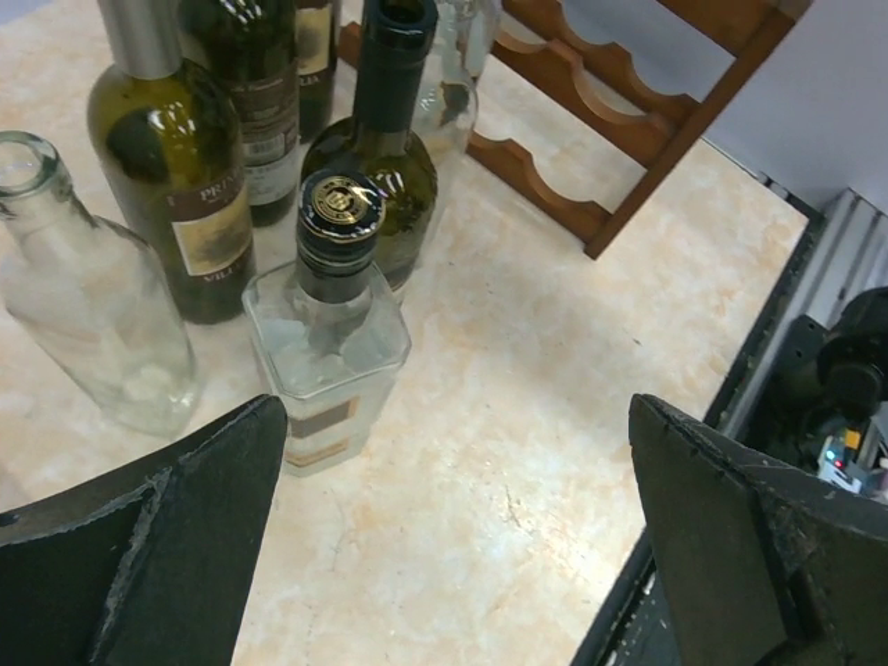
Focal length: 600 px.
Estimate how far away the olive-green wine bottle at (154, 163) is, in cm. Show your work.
Actual span ≈ 7.1 cm
Endpoints: (108, 182), (238, 129)
Span in the image = sqrt((238 - 108)^2 + (182 - 129)^2) = 140 px
Distance from the camera = focal length * actual span / span in the image = 600 * 7.1 / 140 = 30.4 cm
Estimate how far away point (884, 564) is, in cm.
6.2
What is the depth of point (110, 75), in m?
0.28
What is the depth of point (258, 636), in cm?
38.3
